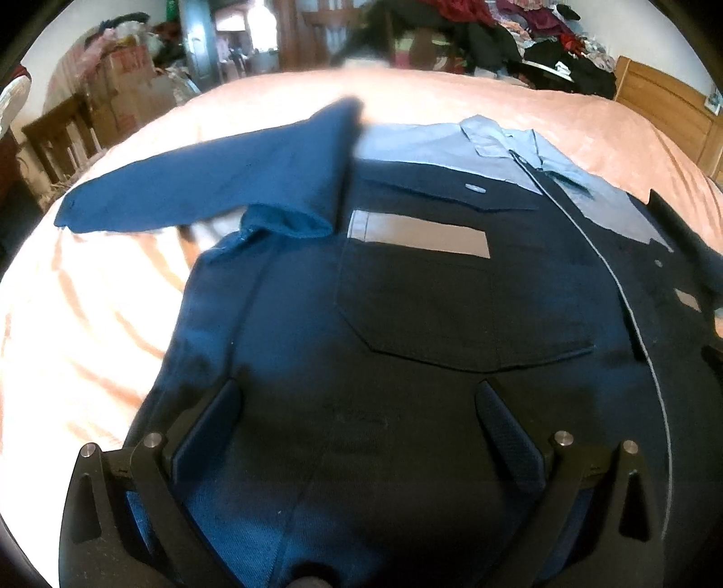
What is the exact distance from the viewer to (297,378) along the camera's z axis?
0.318 ft

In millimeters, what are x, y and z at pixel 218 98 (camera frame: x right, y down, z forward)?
(-368, -528, 513)

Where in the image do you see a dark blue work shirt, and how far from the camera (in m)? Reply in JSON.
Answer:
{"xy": [407, 317], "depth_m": 0.113}

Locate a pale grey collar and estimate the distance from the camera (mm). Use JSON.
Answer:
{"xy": [488, 131], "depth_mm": 252}

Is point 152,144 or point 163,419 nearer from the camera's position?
point 163,419

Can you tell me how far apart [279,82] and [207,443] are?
0.874 m

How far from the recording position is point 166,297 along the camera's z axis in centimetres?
11.7

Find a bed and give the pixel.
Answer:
[91,317]

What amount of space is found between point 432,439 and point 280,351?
0.064 m

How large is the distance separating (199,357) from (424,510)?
0.327 feet

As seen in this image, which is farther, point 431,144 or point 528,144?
point 528,144

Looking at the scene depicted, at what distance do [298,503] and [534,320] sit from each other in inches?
4.80

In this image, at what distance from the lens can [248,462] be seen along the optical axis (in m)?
0.074

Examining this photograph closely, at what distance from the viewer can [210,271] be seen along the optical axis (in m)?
0.125

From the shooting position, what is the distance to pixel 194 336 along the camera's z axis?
10.4 cm

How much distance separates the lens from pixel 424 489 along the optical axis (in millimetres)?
69

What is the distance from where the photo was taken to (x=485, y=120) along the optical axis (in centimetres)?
26.6

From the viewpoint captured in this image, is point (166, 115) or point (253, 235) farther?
point (166, 115)

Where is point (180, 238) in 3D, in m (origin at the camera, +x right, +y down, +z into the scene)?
(-0.111, -0.039, 0.144)

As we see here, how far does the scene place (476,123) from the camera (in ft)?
0.842
